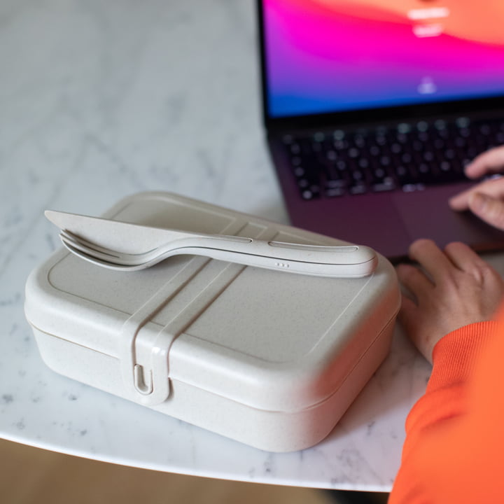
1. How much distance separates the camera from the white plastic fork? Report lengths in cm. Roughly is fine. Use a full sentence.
The range from the camera to the white plastic fork is 60 centimetres.
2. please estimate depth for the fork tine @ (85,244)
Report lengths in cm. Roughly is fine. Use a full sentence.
The distance from the camera to the fork tine @ (85,244) is 61 centimetres.
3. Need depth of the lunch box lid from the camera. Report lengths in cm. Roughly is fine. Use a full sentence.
The photo places the lunch box lid at a depth of 57 centimetres.
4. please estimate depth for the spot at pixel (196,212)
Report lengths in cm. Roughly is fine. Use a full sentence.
The spot at pixel (196,212) is at a depth of 66 centimetres.
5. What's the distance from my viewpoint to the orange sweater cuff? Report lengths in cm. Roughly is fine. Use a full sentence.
Seen from the camera, the orange sweater cuff lies at a depth of 58 centimetres.
